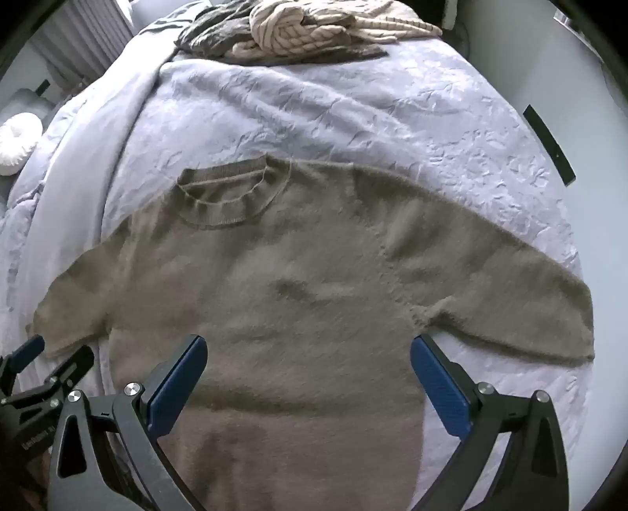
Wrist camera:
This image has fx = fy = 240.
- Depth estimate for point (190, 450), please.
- 19.8 cm
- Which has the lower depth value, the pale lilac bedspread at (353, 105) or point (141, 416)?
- point (141, 416)
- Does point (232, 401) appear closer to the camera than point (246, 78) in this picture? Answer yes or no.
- yes
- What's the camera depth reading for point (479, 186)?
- 23.4 cm
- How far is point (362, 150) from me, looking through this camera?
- 26.2 cm
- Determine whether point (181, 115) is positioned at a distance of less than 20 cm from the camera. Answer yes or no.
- no
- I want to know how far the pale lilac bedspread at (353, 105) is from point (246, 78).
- 18.3 cm
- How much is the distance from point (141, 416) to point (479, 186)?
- 35.4 cm
